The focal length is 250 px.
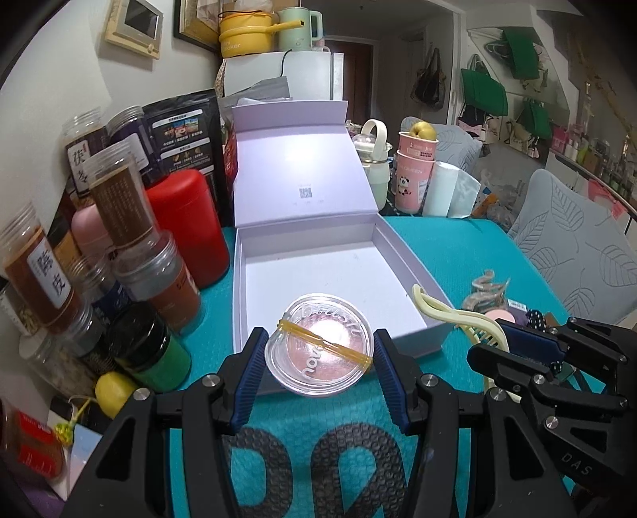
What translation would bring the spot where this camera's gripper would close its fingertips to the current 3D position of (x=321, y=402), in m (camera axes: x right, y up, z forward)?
(0.004, -0.093, 0.081)

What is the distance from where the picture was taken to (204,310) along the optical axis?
0.287 metres

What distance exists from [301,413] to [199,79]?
1076mm

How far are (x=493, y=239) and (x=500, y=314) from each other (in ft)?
0.841

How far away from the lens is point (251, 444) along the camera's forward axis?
175 millimetres

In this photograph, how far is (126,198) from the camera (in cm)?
17.3

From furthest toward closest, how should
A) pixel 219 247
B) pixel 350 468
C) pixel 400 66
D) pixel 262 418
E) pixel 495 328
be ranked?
pixel 400 66 > pixel 219 247 > pixel 262 418 > pixel 350 468 > pixel 495 328

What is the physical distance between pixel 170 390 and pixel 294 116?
0.483 metres

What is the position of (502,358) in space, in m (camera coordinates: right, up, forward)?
(0.098, -0.047, 0.095)

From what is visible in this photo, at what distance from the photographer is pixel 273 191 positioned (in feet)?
1.188

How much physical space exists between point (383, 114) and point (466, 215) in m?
3.181

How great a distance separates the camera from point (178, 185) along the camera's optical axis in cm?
24.6

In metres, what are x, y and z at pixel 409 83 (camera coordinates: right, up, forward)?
(1.028, 2.084, 2.009)

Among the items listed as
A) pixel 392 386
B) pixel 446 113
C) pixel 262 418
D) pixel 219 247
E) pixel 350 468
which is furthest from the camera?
pixel 446 113

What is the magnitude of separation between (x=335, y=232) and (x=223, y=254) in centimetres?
17.5

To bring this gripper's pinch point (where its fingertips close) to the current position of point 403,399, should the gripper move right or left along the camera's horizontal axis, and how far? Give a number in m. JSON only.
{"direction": "right", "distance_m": 0.029}

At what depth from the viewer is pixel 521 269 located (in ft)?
1.164

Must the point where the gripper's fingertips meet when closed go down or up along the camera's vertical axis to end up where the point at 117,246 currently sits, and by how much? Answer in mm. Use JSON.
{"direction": "up", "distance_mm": 59}

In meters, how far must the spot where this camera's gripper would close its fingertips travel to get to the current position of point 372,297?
0.196

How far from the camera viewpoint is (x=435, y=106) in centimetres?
164.7

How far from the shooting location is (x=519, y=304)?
27.6 centimetres

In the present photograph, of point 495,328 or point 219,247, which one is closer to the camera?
point 495,328

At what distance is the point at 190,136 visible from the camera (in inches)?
12.11

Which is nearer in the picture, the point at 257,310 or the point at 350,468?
the point at 350,468

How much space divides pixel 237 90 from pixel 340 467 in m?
1.153

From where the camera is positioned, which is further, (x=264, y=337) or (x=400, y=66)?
(x=400, y=66)

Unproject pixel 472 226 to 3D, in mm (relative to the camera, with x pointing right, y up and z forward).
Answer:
(342, 96, 455)
